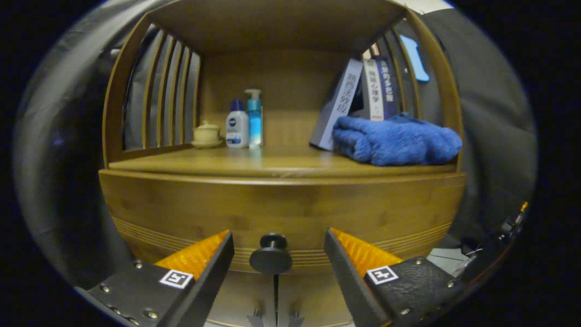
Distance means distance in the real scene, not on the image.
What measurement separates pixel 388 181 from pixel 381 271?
0.407ft

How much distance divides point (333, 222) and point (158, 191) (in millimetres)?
200

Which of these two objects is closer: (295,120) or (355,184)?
(355,184)

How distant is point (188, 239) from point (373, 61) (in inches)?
20.70

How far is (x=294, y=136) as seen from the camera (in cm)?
53.5

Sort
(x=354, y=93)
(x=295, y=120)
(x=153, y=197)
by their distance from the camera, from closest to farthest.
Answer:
(x=153, y=197), (x=354, y=93), (x=295, y=120)

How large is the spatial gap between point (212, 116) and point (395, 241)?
57.3 cm

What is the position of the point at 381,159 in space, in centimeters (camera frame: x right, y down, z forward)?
(10.6, -0.6, 19.1)

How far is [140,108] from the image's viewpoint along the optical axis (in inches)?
17.96

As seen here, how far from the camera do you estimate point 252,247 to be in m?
0.18

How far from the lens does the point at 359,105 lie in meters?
0.39

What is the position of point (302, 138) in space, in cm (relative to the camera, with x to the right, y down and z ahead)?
(3.7, -8.6, 53.8)

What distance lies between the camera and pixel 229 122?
0.42 meters

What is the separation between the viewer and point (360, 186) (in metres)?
0.17

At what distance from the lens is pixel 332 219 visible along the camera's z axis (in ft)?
0.57

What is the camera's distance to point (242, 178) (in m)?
0.17

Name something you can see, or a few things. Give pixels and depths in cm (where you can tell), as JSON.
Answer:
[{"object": "countertop", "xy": [265, 161]}, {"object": "folded blue towel", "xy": [396, 140], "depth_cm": 19.0}, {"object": "small lidded cup", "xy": [207, 134], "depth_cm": 42.0}]

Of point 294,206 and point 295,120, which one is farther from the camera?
point 295,120
